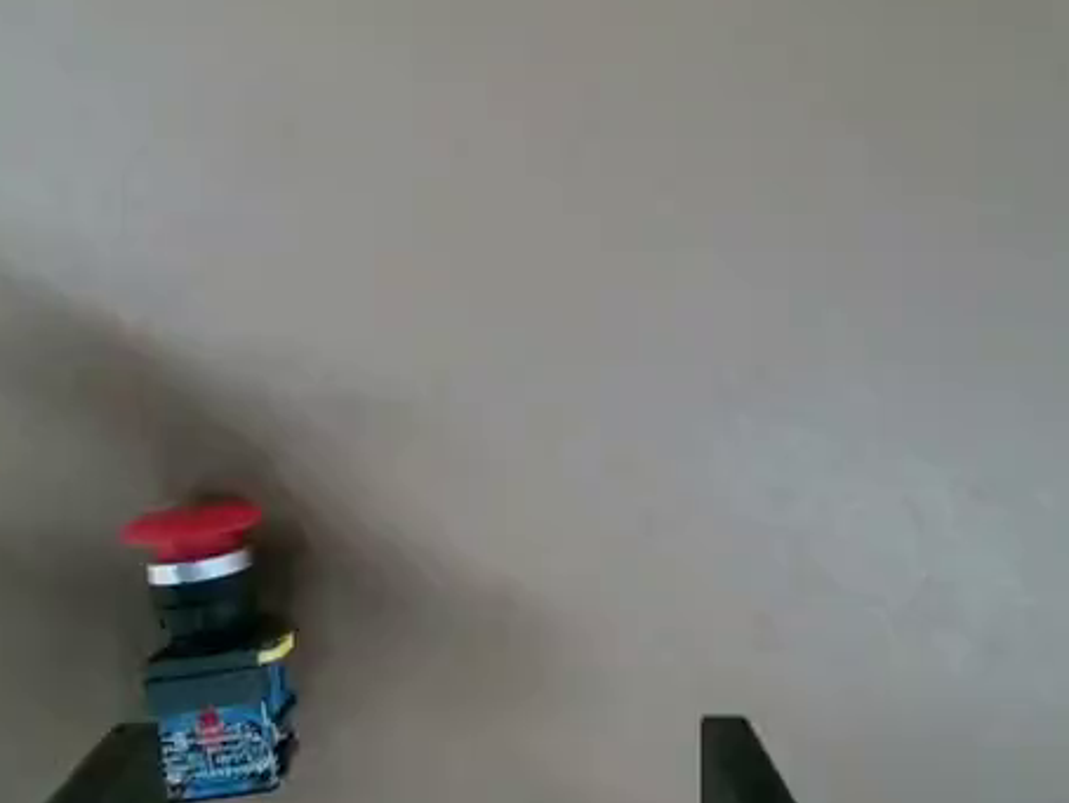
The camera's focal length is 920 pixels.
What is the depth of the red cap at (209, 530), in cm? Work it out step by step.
True size ≈ 3.5 cm
Edge pixels: (126, 543), (256, 524)
Apparent size = √((256 - 126)² + (543 - 524)²) = 131 px
Distance = focal length × true size / apparent size = 920 × 3.5 / 131 = 24.6 cm
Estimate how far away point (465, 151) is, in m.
0.273
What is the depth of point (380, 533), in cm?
27.1
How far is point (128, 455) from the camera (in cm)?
27.2
